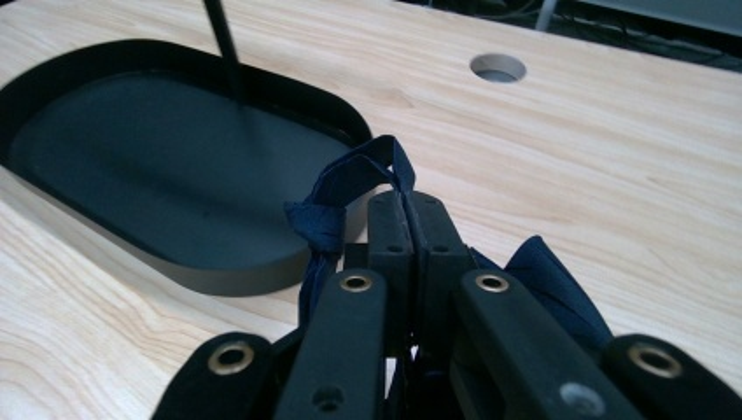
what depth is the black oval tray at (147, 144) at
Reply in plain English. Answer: Around 28.1 cm.
